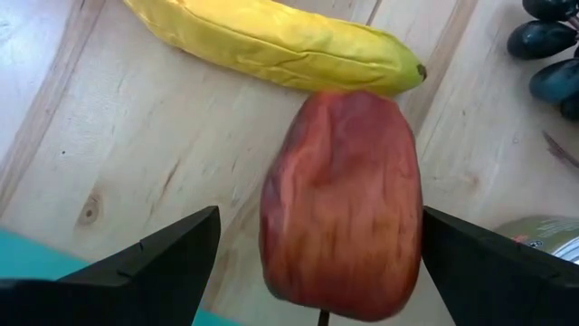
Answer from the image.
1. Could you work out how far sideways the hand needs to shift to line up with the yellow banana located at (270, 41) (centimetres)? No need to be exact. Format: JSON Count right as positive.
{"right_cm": -2}
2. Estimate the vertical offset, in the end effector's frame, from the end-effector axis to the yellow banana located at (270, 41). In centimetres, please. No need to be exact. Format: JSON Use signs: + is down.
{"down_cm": -6}
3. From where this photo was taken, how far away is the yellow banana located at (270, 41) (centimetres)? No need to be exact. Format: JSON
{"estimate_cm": 11}
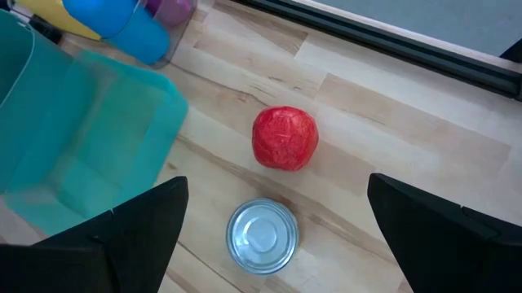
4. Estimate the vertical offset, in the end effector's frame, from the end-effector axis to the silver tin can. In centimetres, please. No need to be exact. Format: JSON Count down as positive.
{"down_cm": 15}
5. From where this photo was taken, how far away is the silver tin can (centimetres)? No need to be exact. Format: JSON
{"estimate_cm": 31}
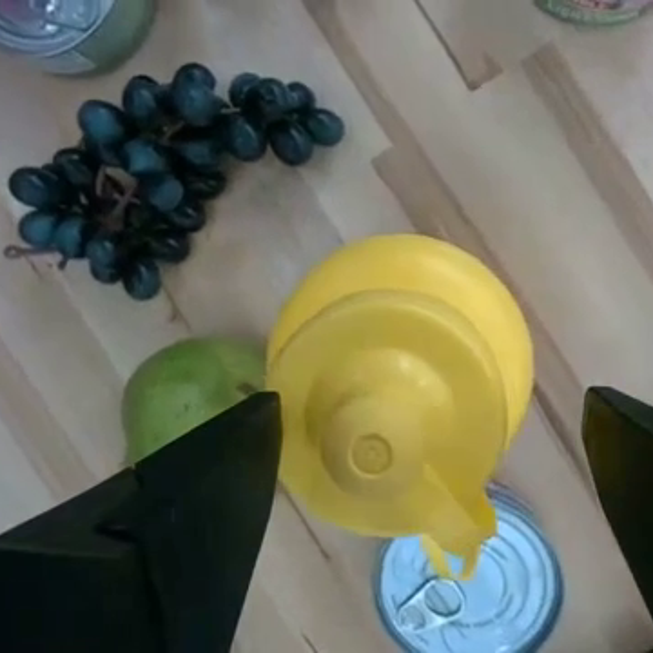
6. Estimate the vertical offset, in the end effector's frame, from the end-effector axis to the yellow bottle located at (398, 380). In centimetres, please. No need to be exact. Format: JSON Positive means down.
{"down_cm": -1}
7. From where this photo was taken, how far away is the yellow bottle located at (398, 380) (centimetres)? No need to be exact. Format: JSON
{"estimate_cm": 11}
